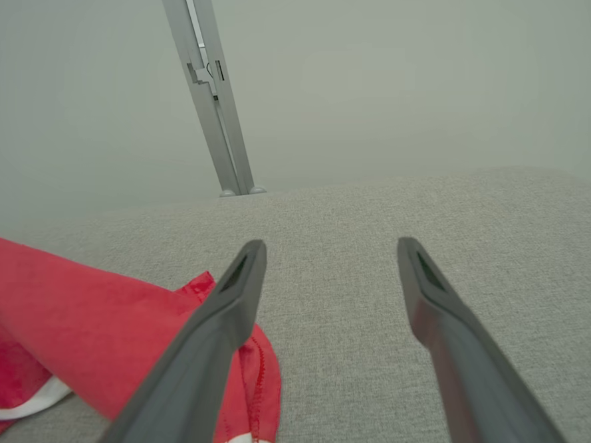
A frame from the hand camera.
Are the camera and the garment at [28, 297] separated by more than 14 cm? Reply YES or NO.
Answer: YES
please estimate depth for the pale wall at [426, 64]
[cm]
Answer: 59.4 cm.
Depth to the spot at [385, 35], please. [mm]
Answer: The spot at [385, 35] sits about 574 mm away.
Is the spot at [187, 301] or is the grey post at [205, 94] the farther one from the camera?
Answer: The more distant is the grey post at [205, 94].
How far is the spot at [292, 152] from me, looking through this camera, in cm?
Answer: Depth: 70.3 cm.
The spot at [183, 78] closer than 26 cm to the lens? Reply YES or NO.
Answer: NO
